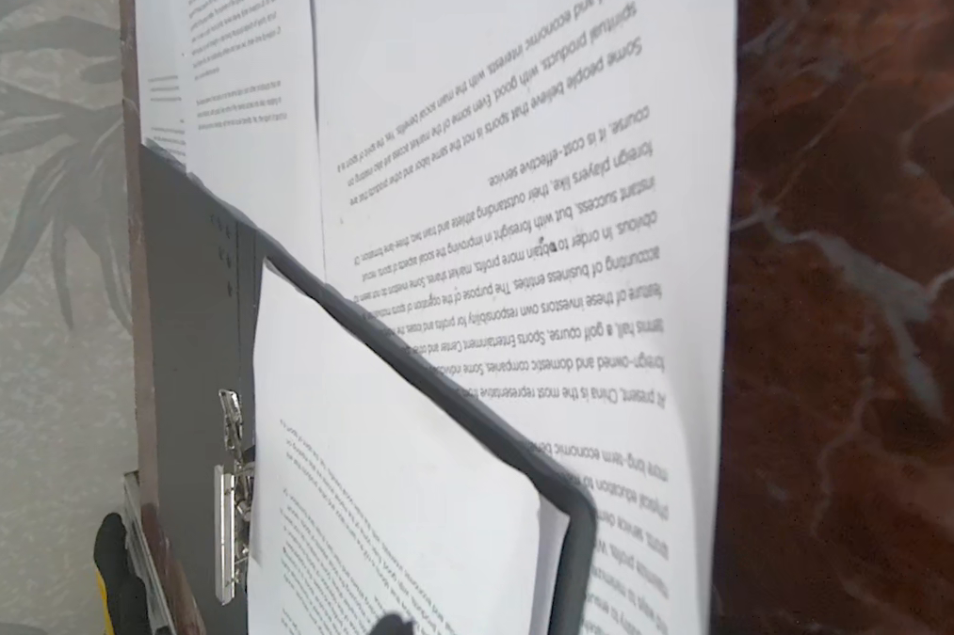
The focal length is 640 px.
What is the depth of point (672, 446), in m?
0.12
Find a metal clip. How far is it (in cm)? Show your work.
Location: (237, 469)
Opposite edges: (234, 391), (234, 597)
Span in pixels = 597 − 391 = 206 px
Real span ≈ 10.0 cm
Depth = focal length × real span ÷ span in pixels = 640 × 10.0 ÷ 206 = 31.1 cm
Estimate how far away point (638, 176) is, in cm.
12.7
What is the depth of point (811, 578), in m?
0.11
